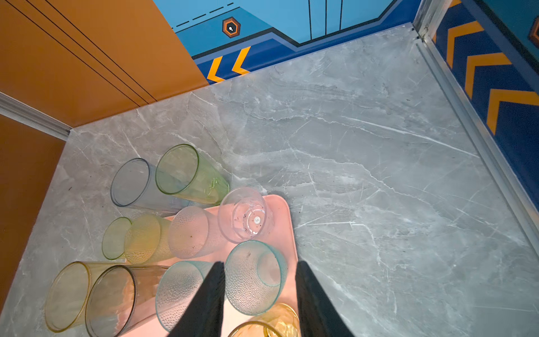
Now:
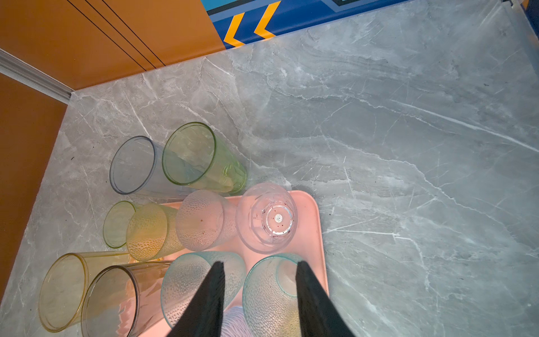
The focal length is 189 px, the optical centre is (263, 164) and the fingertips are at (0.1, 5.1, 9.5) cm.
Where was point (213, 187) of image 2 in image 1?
[198, 196]
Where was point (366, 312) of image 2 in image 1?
[333, 291]
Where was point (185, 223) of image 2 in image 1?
[177, 238]
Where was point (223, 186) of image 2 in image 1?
[207, 196]
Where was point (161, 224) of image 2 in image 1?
[155, 235]
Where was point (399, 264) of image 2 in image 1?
[356, 246]
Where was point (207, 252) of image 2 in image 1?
[197, 261]
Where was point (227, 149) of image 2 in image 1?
[212, 166]
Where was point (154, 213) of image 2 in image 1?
[149, 224]
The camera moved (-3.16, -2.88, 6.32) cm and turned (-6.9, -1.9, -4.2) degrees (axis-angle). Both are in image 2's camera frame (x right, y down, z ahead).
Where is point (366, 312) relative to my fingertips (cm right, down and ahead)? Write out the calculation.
Same point in image 1: (333, 291)
Lens distortion: small
Corrected for the turn = (333, 291) rotated by (6.9, 1.9, 4.2) degrees = (327, 266)
Shift in y = 266 - 312 = -46 px
Pixels from centre = 266 - 164 = 102 px
Depth = (focal length × move down - pixels from centre × move ahead) / shift = (189 × (-2.88) - 102 × 6.32) / (-46) = (-544.32 - 644.64) / (-46) = -1188.96 / (-46) = 25.8 cm
Right of the camera ≈ 14.0 cm
Down from the camera ≈ 18.8 cm
From the fingertips = (right, down, depth) - fingertips = (14.0, 18.8, 25.8) - (0.1, 5.1, 9.5) = (13.9, 13.7, 16.3) cm
Would closing now pinch that exact spot? no
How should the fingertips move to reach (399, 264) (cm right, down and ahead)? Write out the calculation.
Same point in image 1: (356, 246)
Lens distortion: small
Corrected for the turn = (356, 246) rotated by (6.9, 1.9, 4.2) degrees = (354, 228)
Shift in x = 354 - 399 = -45 px
Pixels from centre = 354 - 263 = 91 px
Depth = (focal length × move right - pixels from centre × move ahead) / shift = (189 × (-3.16) - 91 × 6.32) / (-45) = (-597.24 - 575.12) / (-45) = -1172.36 / (-45) = 26.1 cm
Right of the camera ≈ 18.8 cm
Down from the camera ≈ 12.8 cm
From the fingertips = (right, down, depth) - fingertips = (18.8, 12.8, 26.1) - (0.1, 5.1, 9.5) = (18.7, 7.7, 16.6) cm
Would closing now pinch that exact spot? no
